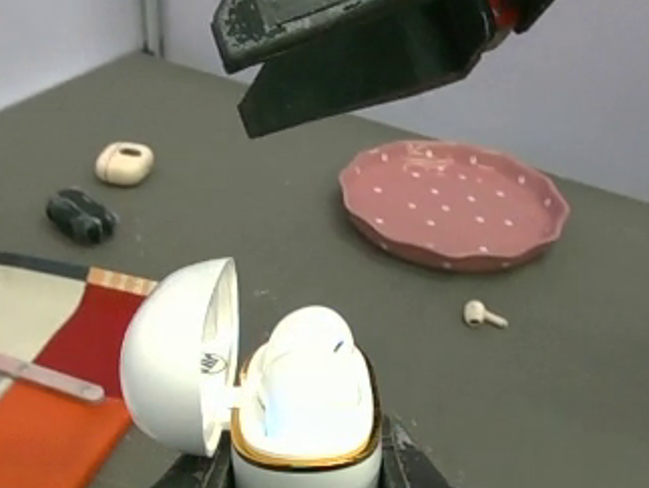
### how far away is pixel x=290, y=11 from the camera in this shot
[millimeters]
approximately 188 millimeters

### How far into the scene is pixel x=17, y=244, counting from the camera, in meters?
approximately 0.620 meters

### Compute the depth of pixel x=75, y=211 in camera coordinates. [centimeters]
approximately 62.2 centimeters

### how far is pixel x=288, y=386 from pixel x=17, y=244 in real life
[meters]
approximately 0.562 meters

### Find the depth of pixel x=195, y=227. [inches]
approximately 25.9 inches

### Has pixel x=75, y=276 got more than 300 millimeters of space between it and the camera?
yes

